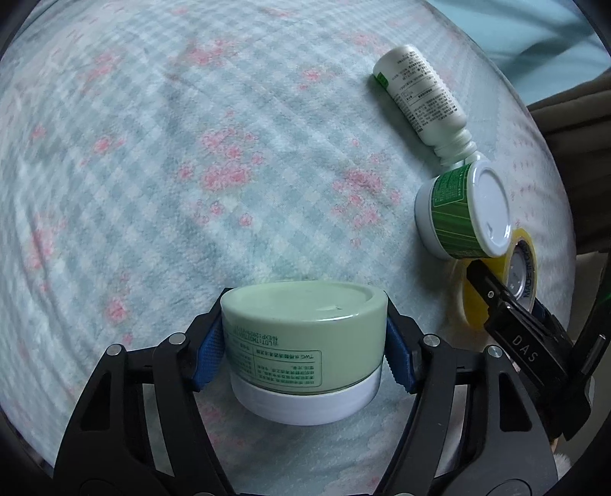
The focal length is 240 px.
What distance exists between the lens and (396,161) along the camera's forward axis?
0.159 m

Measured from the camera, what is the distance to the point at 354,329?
6.5 centimetres

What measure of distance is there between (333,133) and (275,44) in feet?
0.322

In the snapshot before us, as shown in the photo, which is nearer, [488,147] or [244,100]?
[244,100]

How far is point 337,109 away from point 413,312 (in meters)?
0.155

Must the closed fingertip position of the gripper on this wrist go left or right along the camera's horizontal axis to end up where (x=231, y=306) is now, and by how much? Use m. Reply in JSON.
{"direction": "left", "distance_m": 0.024}

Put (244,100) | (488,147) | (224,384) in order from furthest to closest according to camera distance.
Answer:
(488,147) > (244,100) > (224,384)

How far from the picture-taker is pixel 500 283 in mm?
118

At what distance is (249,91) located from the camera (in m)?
0.135

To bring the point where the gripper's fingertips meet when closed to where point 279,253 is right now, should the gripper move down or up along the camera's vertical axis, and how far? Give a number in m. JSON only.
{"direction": "up", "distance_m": 0.024}

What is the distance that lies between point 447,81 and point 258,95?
0.236 metres

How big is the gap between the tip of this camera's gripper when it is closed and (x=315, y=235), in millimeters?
35

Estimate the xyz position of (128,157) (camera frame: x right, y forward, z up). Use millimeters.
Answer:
(-108, 108, 47)

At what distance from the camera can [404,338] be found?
0.244 ft

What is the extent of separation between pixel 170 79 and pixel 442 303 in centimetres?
26.6

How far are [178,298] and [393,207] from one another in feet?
0.477

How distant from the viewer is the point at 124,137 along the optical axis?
108mm

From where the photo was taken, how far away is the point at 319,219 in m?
0.137

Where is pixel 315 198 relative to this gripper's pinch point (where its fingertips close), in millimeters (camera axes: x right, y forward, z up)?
(6, 7, 56)

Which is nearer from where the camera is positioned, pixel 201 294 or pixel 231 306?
pixel 231 306

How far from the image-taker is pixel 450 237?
13.5cm

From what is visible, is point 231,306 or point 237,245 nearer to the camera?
point 231,306

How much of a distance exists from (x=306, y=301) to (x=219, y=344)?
1.61 inches

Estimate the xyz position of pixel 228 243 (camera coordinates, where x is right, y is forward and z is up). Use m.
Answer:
(-0.041, 0.120, -0.005)

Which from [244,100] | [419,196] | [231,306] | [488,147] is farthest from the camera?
[488,147]

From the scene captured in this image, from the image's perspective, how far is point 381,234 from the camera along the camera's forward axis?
0.484 feet

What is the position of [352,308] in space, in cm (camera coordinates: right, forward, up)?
(1.5, 7.1, -2.4)
